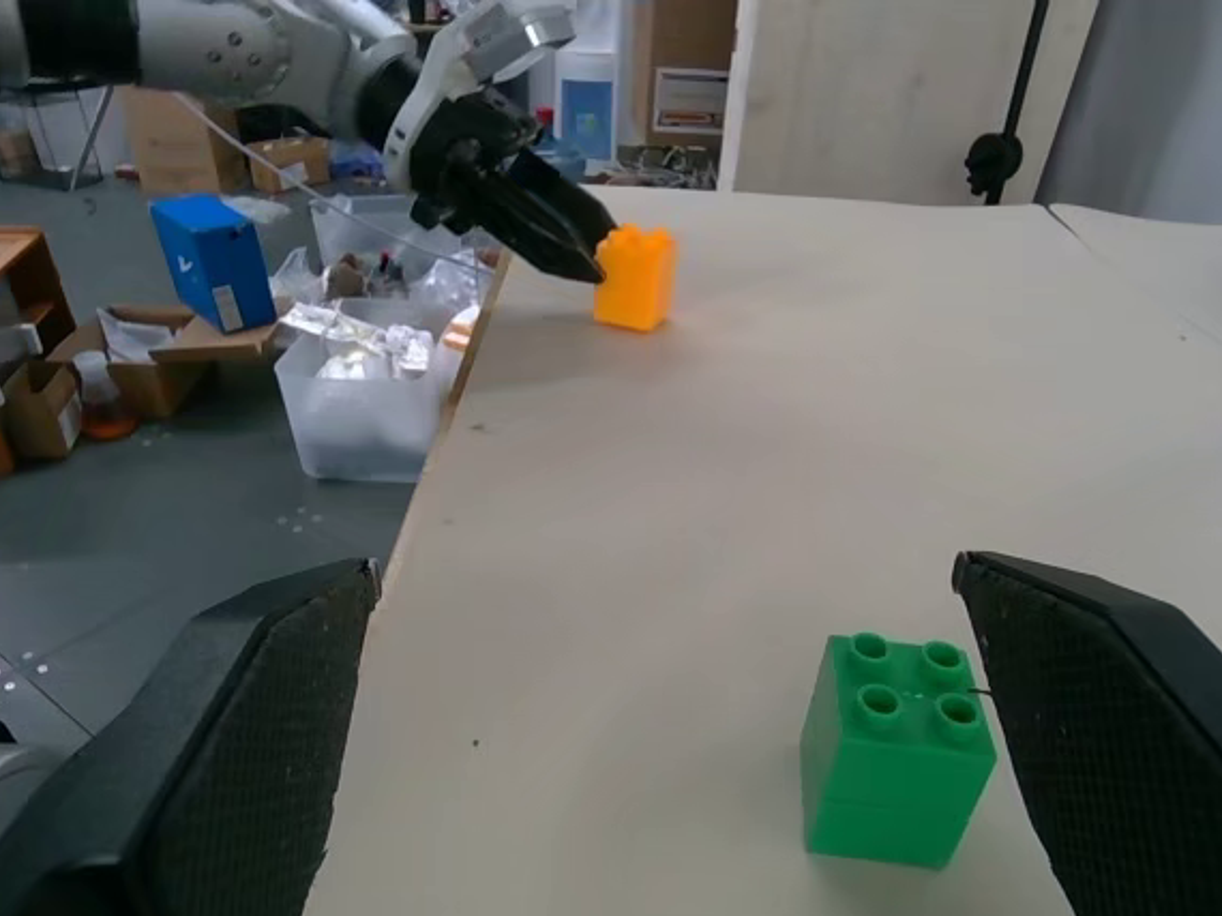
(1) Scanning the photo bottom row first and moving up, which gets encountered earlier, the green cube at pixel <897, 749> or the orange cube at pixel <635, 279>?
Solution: the green cube
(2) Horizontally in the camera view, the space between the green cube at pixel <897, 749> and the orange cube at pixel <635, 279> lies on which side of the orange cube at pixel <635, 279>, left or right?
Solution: right
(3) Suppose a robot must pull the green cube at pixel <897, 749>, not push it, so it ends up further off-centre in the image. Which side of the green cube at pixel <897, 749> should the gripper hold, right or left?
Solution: right
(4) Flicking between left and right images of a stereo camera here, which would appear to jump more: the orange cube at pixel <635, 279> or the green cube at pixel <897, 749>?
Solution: the green cube
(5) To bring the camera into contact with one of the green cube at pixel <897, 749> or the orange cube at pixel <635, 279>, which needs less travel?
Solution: the green cube
